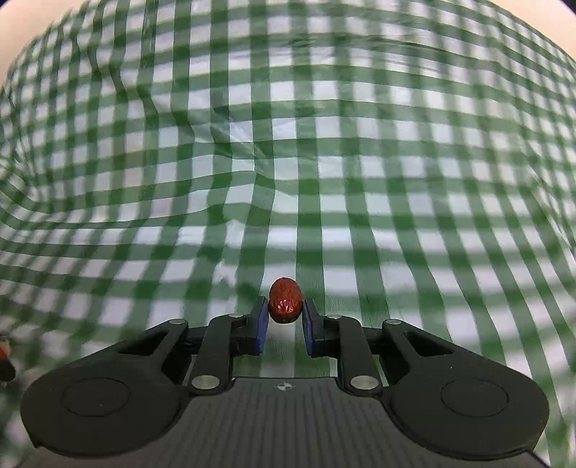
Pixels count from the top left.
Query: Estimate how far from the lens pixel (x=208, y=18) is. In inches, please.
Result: Roughly 11.9 in
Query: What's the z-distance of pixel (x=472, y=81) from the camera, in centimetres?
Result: Roughly 31.7 cm
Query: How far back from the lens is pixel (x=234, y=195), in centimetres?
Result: Roughly 34.1 cm
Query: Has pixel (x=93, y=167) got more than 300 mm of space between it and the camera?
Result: Yep
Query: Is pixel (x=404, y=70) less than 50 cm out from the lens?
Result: Yep
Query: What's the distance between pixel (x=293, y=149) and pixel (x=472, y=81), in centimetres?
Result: Roughly 34.7 cm
